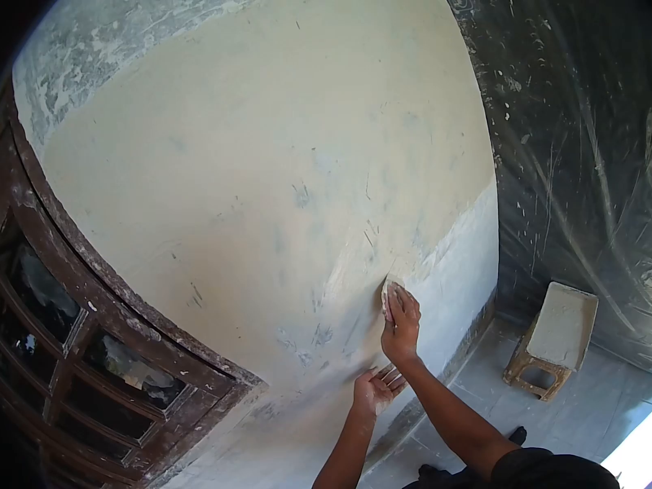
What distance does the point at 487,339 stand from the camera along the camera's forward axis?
1.20 metres

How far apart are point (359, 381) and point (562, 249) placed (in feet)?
2.93

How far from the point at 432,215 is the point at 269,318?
0.41m

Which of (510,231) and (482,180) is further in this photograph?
(510,231)

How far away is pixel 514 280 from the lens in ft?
3.13

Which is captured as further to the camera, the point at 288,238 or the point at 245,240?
the point at 288,238

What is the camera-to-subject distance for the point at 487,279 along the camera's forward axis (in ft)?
3.04

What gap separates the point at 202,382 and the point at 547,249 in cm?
116.5

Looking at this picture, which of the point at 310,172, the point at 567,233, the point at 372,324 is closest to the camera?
the point at 310,172

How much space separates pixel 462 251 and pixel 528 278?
578 millimetres

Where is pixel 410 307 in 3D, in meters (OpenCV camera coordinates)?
(0.160, 0.120, 0.449)

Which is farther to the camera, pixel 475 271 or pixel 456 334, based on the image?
pixel 456 334

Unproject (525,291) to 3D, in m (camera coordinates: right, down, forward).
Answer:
(0.985, 0.233, 0.935)

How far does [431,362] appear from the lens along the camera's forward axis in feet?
2.67

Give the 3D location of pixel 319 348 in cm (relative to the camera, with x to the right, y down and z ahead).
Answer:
(-1.6, 19.3, 43.9)

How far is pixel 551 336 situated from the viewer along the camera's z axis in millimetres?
657

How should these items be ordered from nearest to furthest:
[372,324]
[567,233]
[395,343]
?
[395,343] → [372,324] → [567,233]

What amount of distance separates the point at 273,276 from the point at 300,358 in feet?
0.58

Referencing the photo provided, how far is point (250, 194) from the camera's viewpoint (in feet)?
0.98

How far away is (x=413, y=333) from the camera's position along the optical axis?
0.43 metres

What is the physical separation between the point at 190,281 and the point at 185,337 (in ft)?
0.36

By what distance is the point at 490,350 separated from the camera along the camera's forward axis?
45.39 inches

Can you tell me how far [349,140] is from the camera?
0.36m
